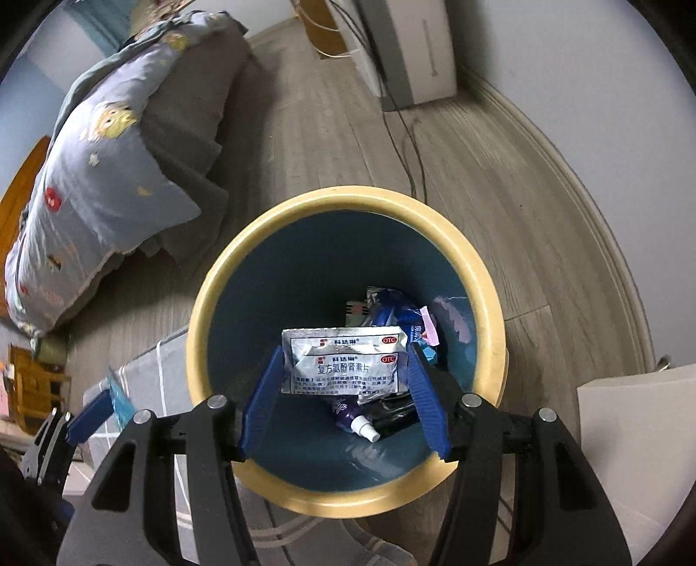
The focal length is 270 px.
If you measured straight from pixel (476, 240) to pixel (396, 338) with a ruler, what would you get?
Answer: 392mm.
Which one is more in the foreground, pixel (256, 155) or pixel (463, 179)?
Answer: Pixel (463, 179).
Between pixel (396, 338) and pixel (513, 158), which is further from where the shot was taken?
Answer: Pixel (513, 158).
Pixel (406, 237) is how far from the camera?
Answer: 217mm.
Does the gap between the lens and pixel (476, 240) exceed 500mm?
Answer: No.
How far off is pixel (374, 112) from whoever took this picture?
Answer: 637mm.
